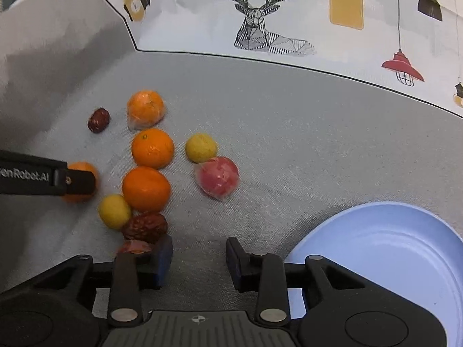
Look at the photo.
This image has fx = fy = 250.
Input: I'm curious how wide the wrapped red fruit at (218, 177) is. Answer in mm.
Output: 32mm
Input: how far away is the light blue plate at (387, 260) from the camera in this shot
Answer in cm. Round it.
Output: 14cm
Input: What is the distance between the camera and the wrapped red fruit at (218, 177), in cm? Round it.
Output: 18cm
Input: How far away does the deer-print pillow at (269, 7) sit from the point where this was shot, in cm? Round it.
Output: 34cm
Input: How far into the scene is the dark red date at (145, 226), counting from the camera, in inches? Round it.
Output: 7in
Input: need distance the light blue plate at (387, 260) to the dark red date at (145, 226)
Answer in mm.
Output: 175mm
